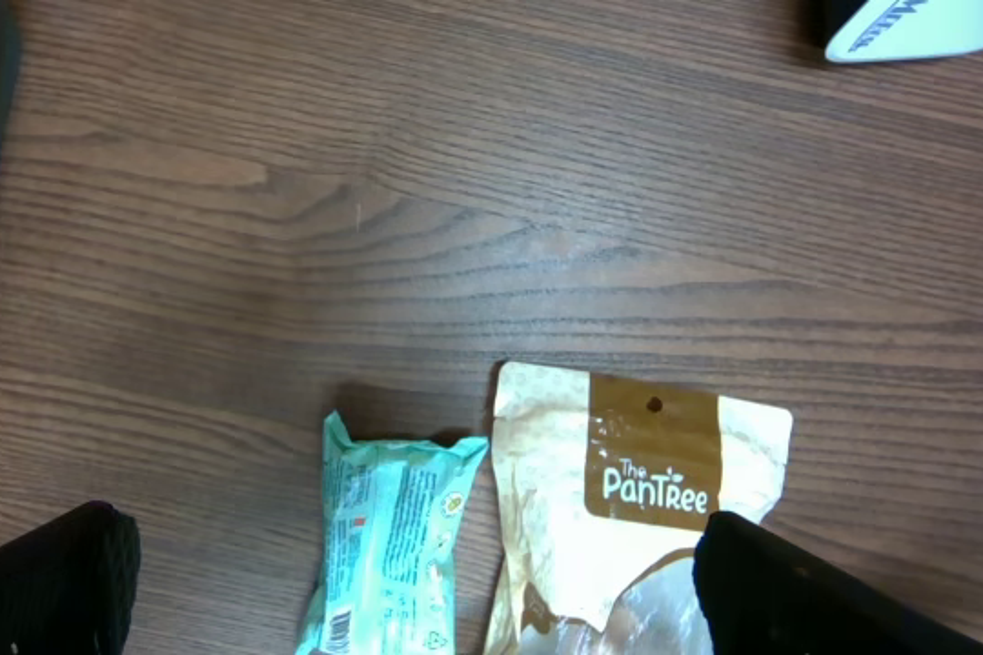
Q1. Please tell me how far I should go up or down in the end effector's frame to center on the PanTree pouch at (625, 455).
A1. down 10.1 centimetres

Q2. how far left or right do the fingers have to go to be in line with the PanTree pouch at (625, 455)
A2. right 10.0 centimetres

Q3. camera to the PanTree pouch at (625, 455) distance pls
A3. roughly 27.4 centimetres

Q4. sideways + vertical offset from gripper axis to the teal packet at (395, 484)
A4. left 0.7 centimetres, down 10.8 centimetres

